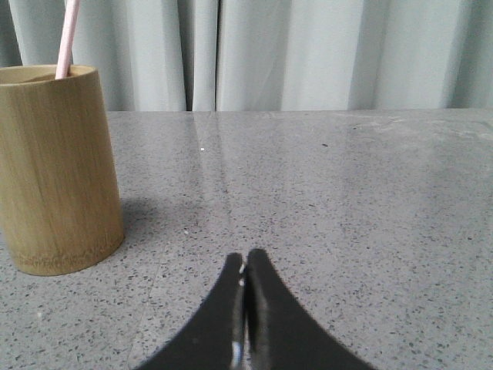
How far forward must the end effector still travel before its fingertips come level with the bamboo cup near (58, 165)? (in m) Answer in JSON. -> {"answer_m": 0.118}
